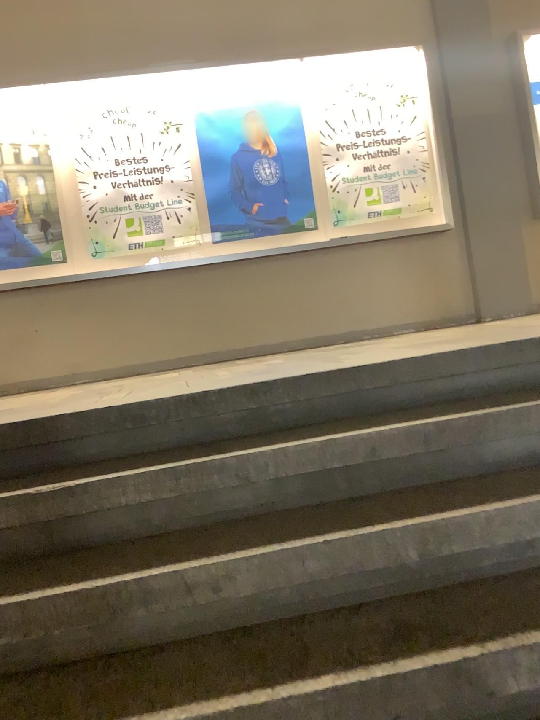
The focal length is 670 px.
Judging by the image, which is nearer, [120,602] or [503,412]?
[120,602]

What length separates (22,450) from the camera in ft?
6.35

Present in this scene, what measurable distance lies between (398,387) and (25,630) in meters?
1.25

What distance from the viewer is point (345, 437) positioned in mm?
1784

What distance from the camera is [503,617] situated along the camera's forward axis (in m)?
1.31

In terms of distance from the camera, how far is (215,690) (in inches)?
46.9

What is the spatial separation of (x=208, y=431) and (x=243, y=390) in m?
0.16

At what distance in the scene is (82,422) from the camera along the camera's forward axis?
1984 millimetres

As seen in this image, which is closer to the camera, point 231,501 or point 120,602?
point 120,602

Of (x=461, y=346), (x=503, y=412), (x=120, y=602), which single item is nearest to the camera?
(x=120, y=602)

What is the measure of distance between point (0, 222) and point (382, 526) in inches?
168

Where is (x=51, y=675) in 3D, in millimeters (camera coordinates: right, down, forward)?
(-439, 632, 1354)

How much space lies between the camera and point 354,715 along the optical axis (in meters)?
1.21

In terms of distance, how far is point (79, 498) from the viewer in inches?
66.5

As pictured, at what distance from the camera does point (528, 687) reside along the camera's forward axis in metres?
1.25

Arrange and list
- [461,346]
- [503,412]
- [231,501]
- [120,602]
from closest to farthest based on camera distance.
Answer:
[120,602] → [231,501] → [503,412] → [461,346]

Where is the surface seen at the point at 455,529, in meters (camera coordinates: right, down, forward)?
(0.42, 0.38, 1.52)

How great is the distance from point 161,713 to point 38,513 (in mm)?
690

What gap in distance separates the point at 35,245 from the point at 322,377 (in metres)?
3.54

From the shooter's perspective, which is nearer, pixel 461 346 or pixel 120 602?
pixel 120 602

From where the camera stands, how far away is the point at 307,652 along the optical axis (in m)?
1.29

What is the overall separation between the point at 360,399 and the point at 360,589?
70 centimetres

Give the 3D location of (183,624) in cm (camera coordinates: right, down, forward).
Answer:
(-19, 57, 146)
